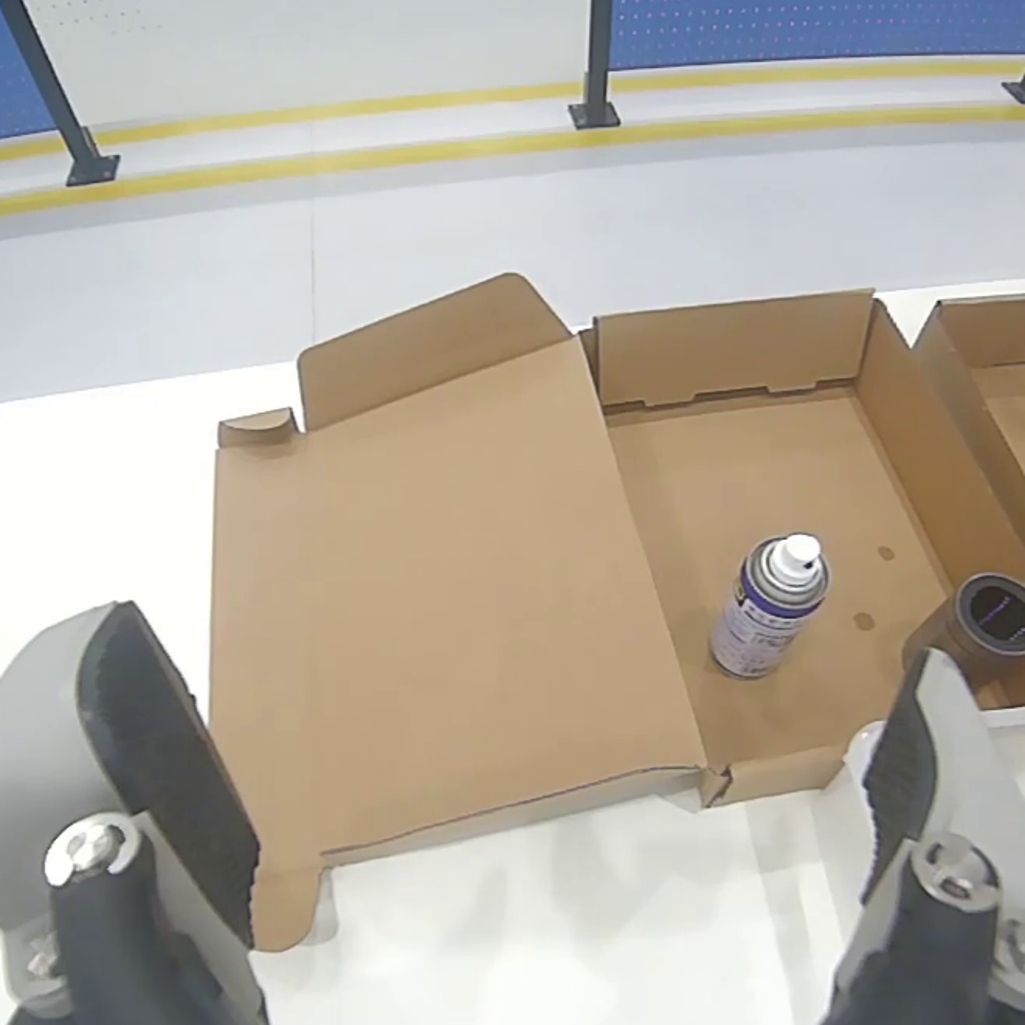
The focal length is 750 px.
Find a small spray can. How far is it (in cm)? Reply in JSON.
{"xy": [785, 579], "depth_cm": 36.6}
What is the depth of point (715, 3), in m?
2.000
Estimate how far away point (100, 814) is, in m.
0.088
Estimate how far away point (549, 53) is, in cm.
206.5
